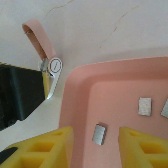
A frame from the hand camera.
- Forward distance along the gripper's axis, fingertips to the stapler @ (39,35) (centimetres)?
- About 12.2 cm
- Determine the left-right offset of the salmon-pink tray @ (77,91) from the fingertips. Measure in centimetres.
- 2.2 cm left
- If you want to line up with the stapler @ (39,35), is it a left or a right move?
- Left
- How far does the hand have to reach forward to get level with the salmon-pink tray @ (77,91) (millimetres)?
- About 72 mm
